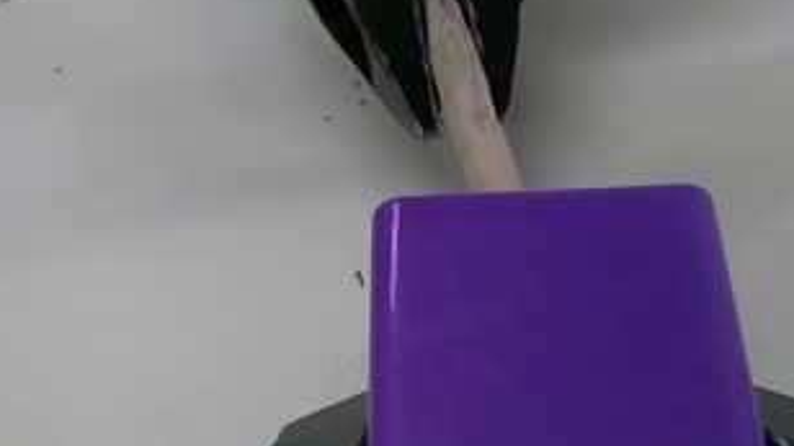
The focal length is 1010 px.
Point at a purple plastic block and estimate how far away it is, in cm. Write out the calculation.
Location: (565, 436)
Edge pixels: (372, 415), (753, 399)
Size in the image = sqrt((753 - 372)^2 + (415 - 399)^2) = 381 px
Real size ≈ 2.8 cm
Depth = focal length * real size / size in the image = 1010 * 2.8 / 381 = 7.4 cm
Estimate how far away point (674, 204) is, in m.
0.080
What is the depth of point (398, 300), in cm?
7.8
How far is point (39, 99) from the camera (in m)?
0.135
